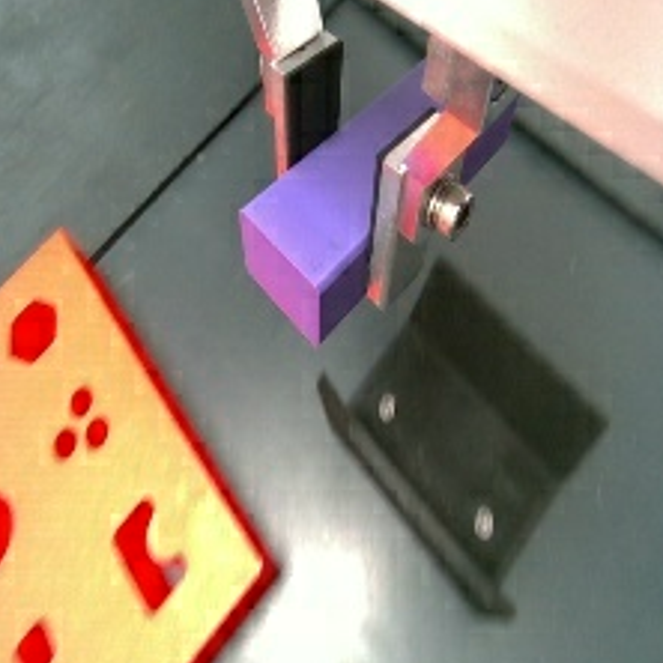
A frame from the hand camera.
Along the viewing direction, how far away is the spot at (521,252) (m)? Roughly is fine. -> 0.34 m
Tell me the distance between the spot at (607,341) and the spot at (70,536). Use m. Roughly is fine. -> 0.34 m
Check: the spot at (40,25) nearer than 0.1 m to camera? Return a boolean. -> false
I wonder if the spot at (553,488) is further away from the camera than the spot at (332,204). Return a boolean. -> true
